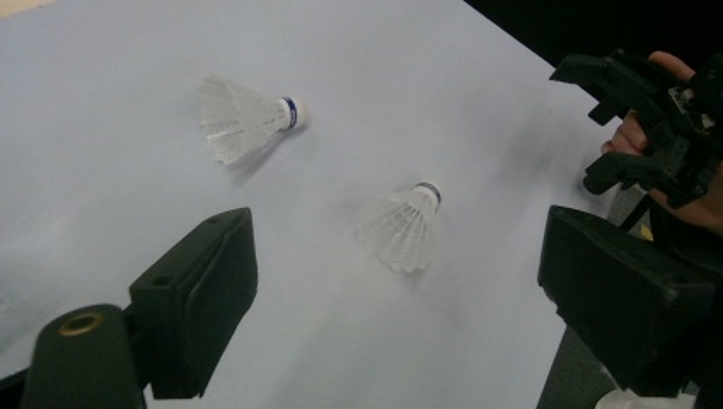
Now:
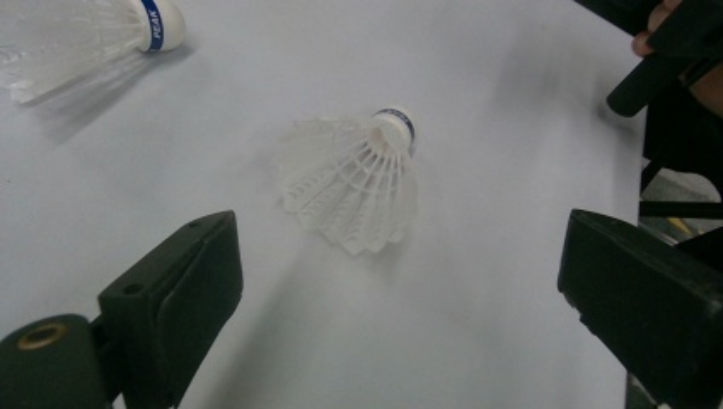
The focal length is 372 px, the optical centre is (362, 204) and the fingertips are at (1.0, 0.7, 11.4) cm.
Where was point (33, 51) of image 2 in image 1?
[227, 131]
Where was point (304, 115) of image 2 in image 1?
[373, 176]
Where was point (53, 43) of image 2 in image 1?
[238, 127]
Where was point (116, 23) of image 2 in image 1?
[272, 116]
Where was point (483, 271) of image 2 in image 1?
[473, 291]
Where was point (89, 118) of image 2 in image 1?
[252, 171]
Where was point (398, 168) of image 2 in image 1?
[428, 221]
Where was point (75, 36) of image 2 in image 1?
[250, 123]
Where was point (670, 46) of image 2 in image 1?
[602, 174]
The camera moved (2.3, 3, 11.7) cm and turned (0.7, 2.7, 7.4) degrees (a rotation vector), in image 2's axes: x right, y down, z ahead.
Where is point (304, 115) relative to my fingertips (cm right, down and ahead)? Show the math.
Match in image 1: (373, 176)
Lens distortion: small
Corrected for the turn = (373, 176) rotated by (-0.7, -2.7, -7.4) degrees = (352, 181)
Shift in y = 181 - 115 = 66 px
Pixels from centre = 181 - 204 = -23 px
Depth = (focal length * move down - pixels from centre * move ahead) / shift = (372 * 3 - (-23) * 11.7) / 66 = (1116 - (-269.1)) / 66 = 1385.1 / 66 = 21.0 cm
Right of the camera = (x - centre x) * depth / focal length = (304 - 362) * 21.0 / 372 = -3.3 cm
Down from the camera = (y - centre y) * depth / focal length = (115 - 204) * 21.0 / 372 = -5.0 cm
From the fingertips = (right, down, depth) - fingertips = (-3.3, -5.0, 21.0) - (1.0, 0.7, 11.4) = (-4.3, -5.7, 9.6) cm
Between the fingers? no
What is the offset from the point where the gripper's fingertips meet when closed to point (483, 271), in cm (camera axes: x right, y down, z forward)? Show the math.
Match in image 1: (473, 291)
Lens distortion: small
Corrected for the turn = (473, 291) rotated by (-0.7, -2.7, -7.4) degrees = (465, 281)
Shift in x = 465 - 483 = -18 px
Pixels from centre = 465 - 362 = 103 px
Depth = (focal length * move right - pixels from centre * move ahead) / shift = (372 * 2.3 - 103 * 11.7) / (-18) = (855.6 - 1205.1) / (-18) = -349.5 / (-18) = 19.4 cm
Right of the camera = (x - centre x) * depth / focal length = (483 - 362) * 19.4 / 372 = 6.3 cm
Down from the camera = (y - centre y) * depth / focal length = (271 - 204) * 19.4 / 372 = 3.5 cm
From the fingertips = (right, down, depth) - fingertips = (6.3, 3.5, 19.4) - (1.0, 0.7, 11.4) = (5.3, 2.8, 8.0) cm
Between the fingers? no
